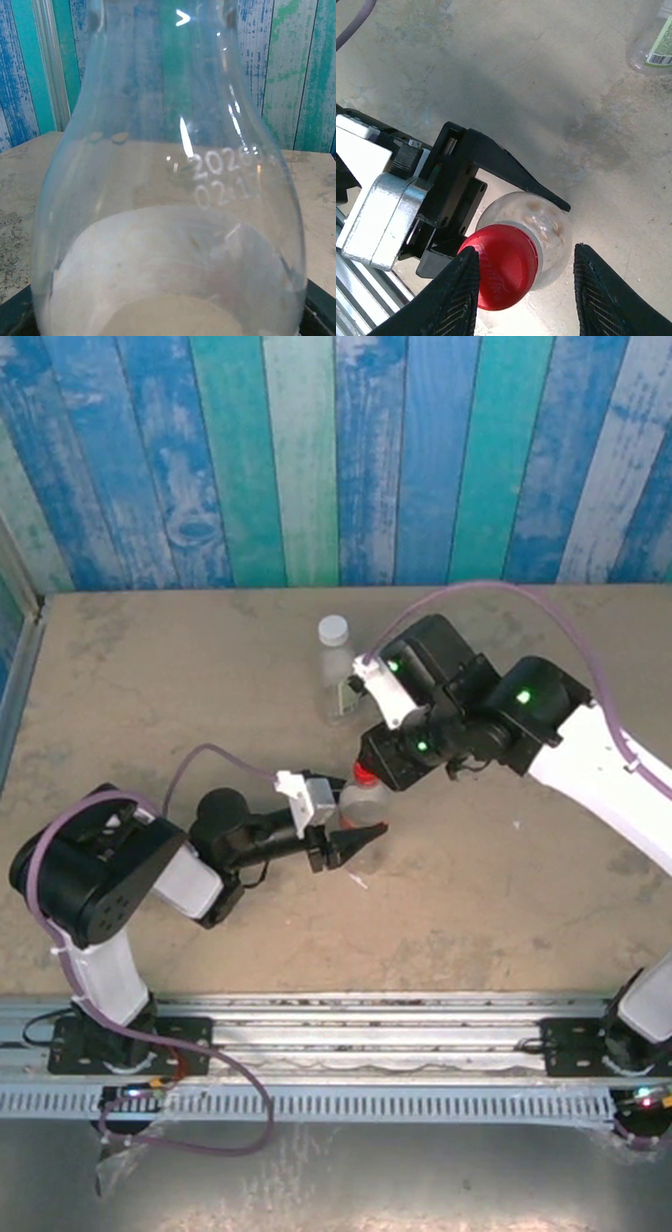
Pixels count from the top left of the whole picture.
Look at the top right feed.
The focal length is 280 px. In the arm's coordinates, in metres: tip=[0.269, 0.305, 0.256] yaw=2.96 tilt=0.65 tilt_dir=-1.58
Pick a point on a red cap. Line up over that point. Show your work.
Red cap: at (503, 270)
Spot straight below the gripper: (531, 255)
Offset right in the picture ≈ -0.010 m
Offset up in the picture ≈ -0.005 m
Picture right, in the arm's axes = (cos(yaw), sin(yaw)) = (cos(2.96), sin(2.96)) = (-0.984, 0.181)
Picture up, in the arm's axes = (-sin(yaw), cos(yaw)) = (-0.181, -0.984)
Move = offset right × picture right + offset up × picture up = -0.010 × (-0.984, 0.181) + (-0.005) × (-0.181, -0.984) = (0.011, 0.003) m
Target = tip + move = (0.269, 0.305) + (0.011, 0.003) = (0.280, 0.308) m
Distance to move = √(0.011² + 0.003²) = 0.011 m
Lined up to begin with (within 0.02 m)? 0.011 < 0.02, so yes
